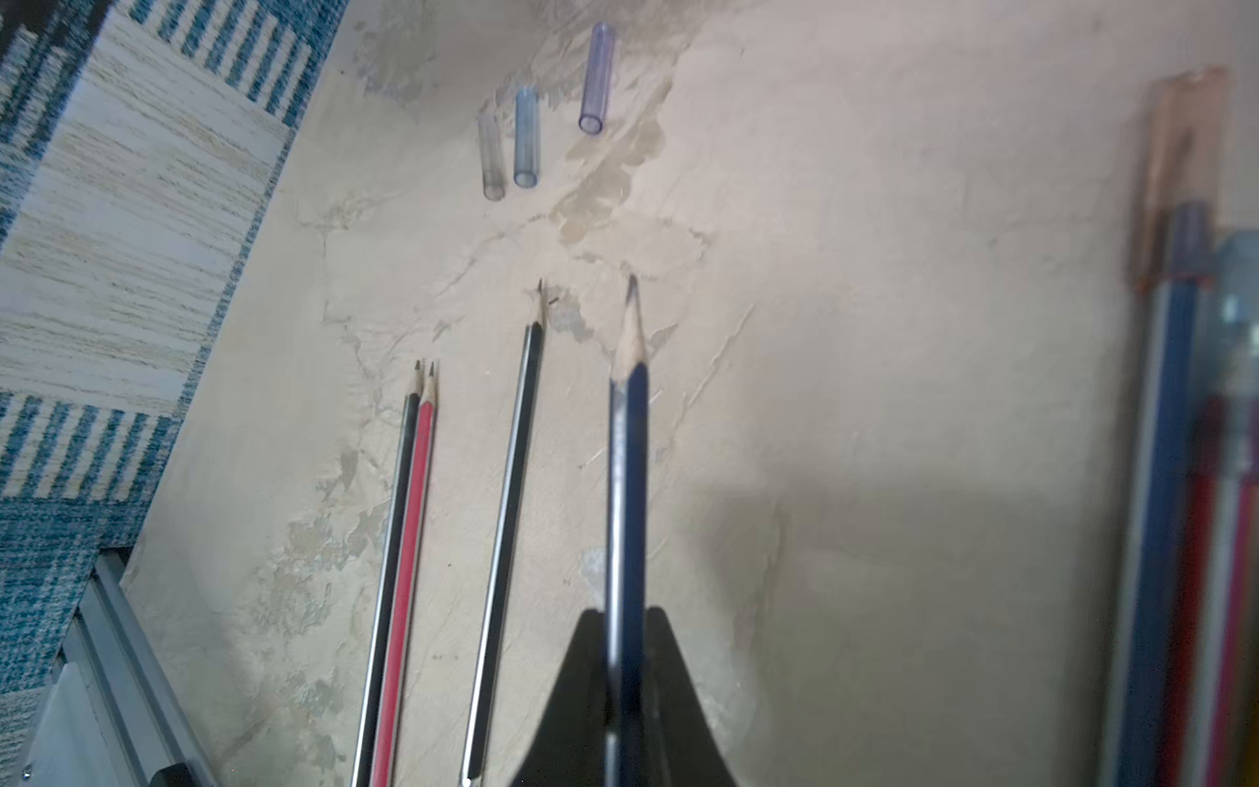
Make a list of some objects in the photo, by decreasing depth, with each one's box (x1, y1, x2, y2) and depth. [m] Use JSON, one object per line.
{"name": "black pencil", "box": [350, 376, 422, 787], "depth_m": 0.175}
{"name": "black pencil", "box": [604, 276, 649, 787], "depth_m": 0.078}

